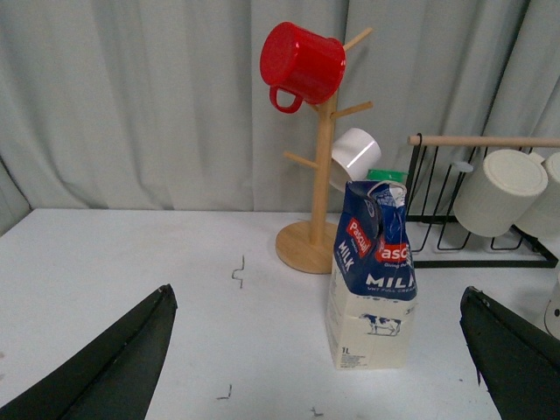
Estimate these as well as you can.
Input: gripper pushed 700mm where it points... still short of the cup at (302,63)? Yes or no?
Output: no
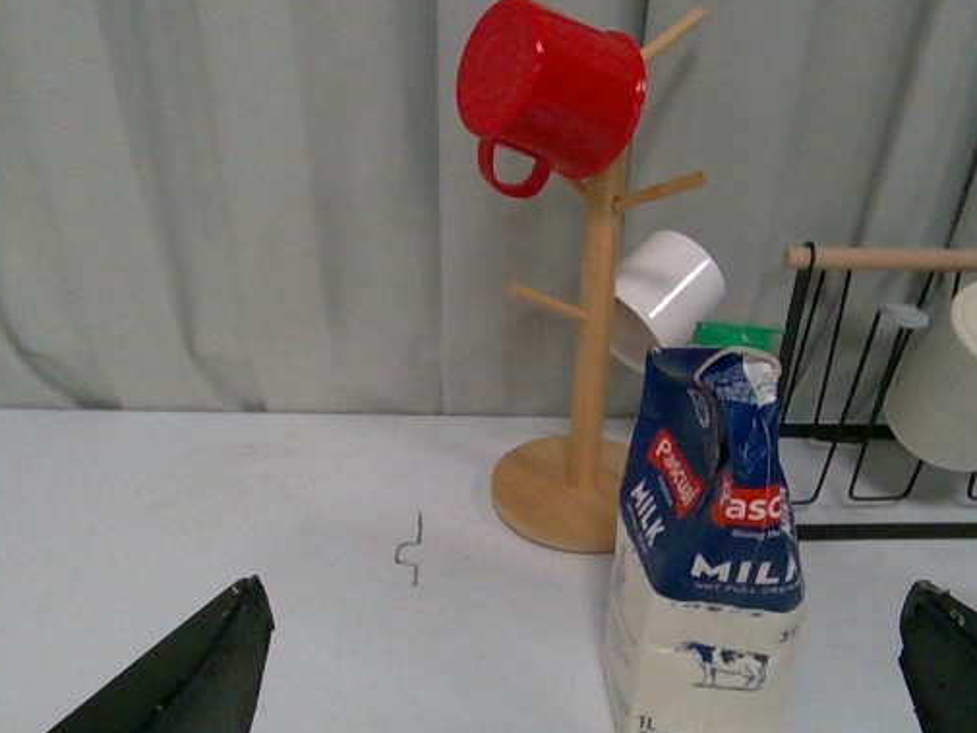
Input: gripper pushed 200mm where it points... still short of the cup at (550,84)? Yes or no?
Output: yes
